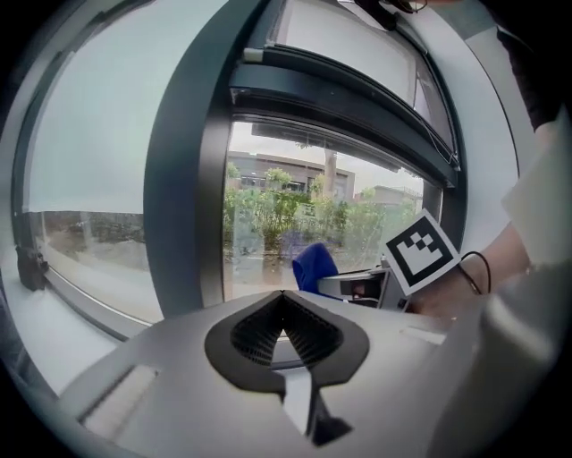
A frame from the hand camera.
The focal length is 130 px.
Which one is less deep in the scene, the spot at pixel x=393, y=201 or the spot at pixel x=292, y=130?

The spot at pixel x=292, y=130

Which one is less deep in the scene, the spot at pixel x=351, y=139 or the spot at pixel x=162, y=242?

The spot at pixel x=162, y=242

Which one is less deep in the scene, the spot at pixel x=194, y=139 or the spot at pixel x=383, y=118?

The spot at pixel x=194, y=139

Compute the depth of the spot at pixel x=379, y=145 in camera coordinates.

Approximately 27.1 centimeters

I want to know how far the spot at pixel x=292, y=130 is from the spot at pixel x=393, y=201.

Approximately 43.3 centimeters

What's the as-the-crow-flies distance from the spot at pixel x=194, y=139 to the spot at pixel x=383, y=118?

Approximately 35.8 centimeters

